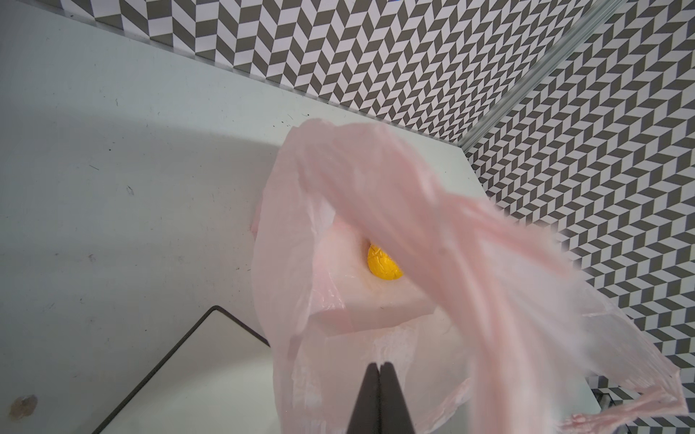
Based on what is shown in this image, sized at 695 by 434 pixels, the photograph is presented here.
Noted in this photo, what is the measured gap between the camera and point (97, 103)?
0.252m

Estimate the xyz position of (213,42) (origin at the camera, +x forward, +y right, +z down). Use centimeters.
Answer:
(34.9, -22.4, -25.7)

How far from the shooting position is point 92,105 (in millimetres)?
250

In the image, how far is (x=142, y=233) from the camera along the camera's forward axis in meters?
0.221

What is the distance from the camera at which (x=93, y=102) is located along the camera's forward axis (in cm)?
25.1

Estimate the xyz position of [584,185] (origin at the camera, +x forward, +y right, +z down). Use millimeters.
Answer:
(577, 507, -109)

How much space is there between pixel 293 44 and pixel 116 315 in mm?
403

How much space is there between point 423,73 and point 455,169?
9.16 inches

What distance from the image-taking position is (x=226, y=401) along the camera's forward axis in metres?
0.198

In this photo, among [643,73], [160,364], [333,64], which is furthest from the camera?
[643,73]

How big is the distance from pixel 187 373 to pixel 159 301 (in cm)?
6.1

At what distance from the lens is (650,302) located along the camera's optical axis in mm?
509

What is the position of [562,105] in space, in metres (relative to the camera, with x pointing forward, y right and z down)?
(0.594, 0.470, -0.295)

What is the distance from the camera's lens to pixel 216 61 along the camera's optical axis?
1.210 feet

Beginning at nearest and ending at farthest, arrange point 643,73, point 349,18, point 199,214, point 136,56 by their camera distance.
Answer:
point 199,214
point 136,56
point 349,18
point 643,73

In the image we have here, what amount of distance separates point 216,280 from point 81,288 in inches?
3.44

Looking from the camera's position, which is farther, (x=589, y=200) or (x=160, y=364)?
(x=589, y=200)

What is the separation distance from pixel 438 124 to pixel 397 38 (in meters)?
0.273

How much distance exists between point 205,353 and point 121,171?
18.4cm

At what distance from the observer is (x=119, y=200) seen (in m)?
0.223

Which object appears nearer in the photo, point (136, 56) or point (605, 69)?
point (136, 56)

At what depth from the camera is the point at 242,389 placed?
20.7cm
